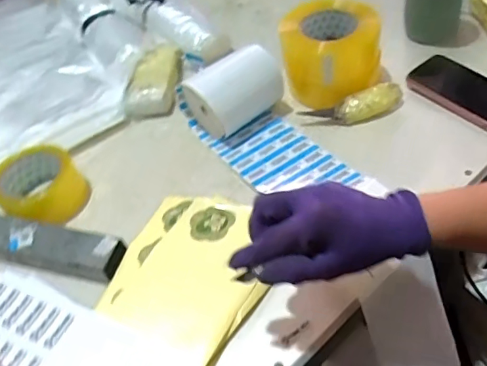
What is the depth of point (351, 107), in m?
0.645
